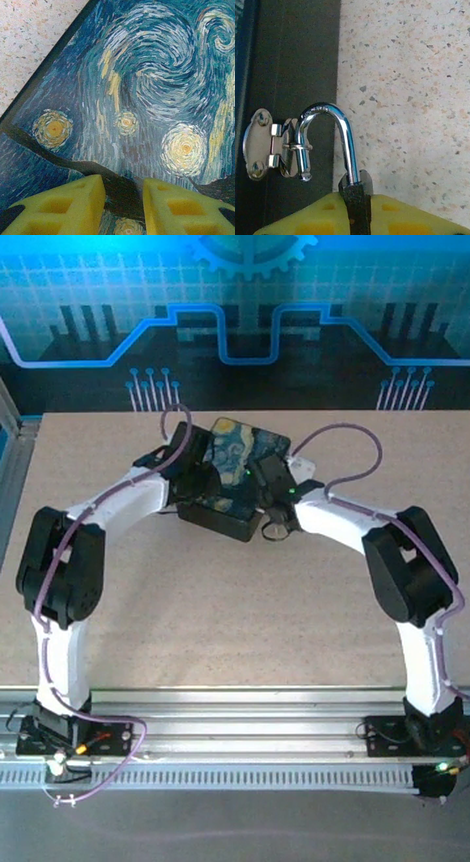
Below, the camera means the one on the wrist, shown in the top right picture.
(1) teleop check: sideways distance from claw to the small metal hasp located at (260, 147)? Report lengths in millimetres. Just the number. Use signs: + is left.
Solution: 34
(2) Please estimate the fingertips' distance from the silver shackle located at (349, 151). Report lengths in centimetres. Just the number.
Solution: 2.3
